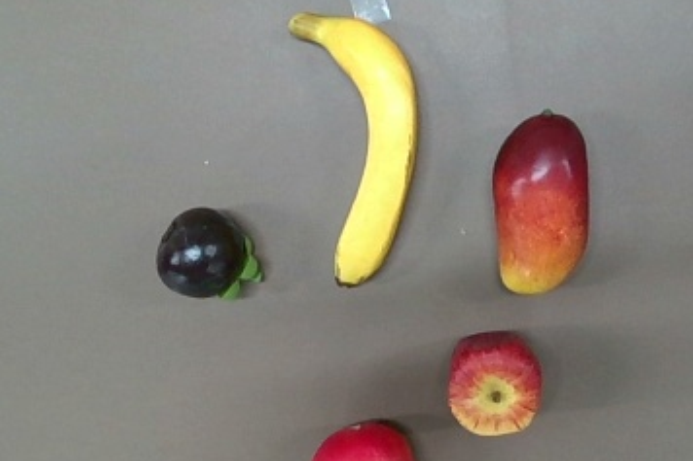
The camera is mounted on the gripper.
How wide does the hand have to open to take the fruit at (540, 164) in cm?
approx. 5.8 cm
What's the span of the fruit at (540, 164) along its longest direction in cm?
approx. 11.5 cm
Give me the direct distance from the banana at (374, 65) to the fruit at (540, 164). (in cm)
approx. 12.6 cm
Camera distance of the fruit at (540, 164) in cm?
approx. 47.6 cm
